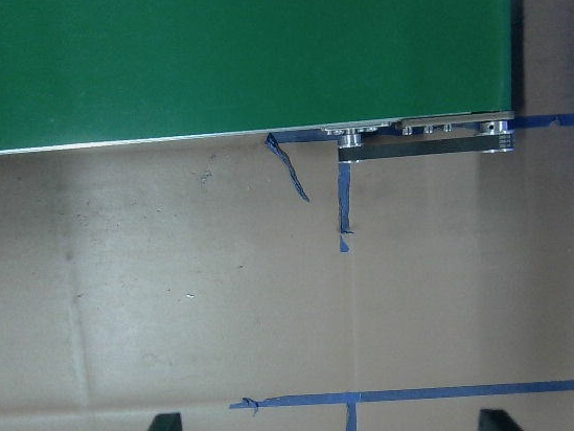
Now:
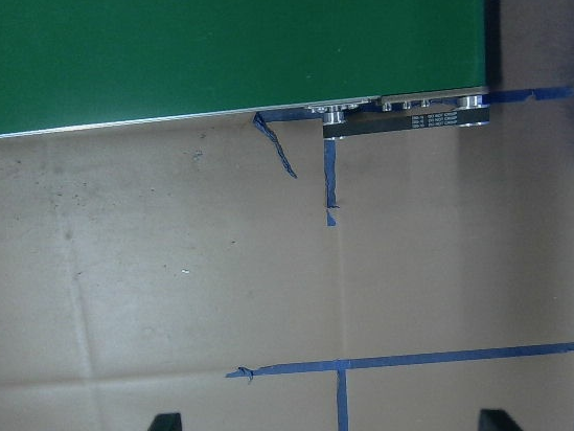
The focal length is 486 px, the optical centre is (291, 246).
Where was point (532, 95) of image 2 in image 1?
[556, 121]
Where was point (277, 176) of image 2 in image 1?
[289, 199]
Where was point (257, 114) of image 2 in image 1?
[270, 135]
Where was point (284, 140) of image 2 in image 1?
[297, 162]
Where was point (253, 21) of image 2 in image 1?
[270, 39]
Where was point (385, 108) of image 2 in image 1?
[405, 131]
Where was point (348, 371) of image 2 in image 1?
[358, 405]
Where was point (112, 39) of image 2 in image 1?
[122, 54]
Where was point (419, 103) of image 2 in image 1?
[442, 127]
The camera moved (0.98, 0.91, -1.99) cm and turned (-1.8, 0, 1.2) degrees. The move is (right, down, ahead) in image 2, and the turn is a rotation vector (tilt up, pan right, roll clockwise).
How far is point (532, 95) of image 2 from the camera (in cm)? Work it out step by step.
Match in image 1: (556, 121)
Lens distortion: small
With the camera's turn undone = (556, 121) rotated by (1.8, 0, -1.2) degrees = (555, 99)
Disparity in x = 555 − 532 = 23 px
Pixels from centre = 555 − 291 = 264 px
Depth = (focal length × move right − pixels from centre × move ahead) / disparity = (486 × 0.98 − 264 × (-1.99)) / 23 = (476.28 − (-525.36)) / 23 = 1001.64 / 23 = 43.5 cm
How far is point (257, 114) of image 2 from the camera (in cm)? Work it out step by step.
Match in image 1: (270, 135)
Lens distortion: small
With the camera's turn undone = (270, 135) rotated by (1.8, 0, -1.2) degrees = (267, 119)
Disparity in x = 267 − 257 = 10 px
Pixels from centre = 267 − 291 = -24 px
Depth = (focal length × move right − pixels from centre × move ahead) / disparity = (486 × 0.98 − (-24) × (-1.99)) / 10 = (476.28 − 47.76) / 10 = 428.52 / 10 = 42.9 cm
